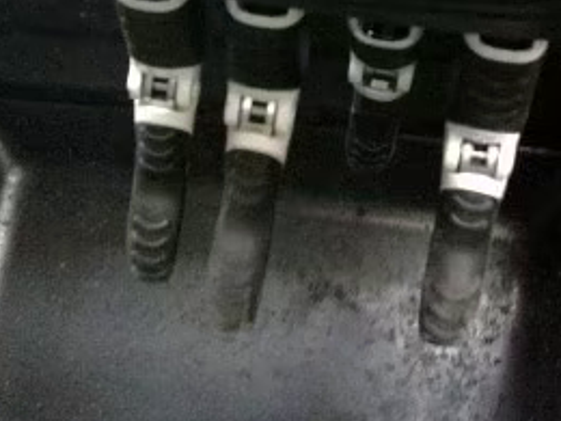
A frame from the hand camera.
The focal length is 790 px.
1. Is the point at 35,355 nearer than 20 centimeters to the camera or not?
no
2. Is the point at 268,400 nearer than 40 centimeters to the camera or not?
yes
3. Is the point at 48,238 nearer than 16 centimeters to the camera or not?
no
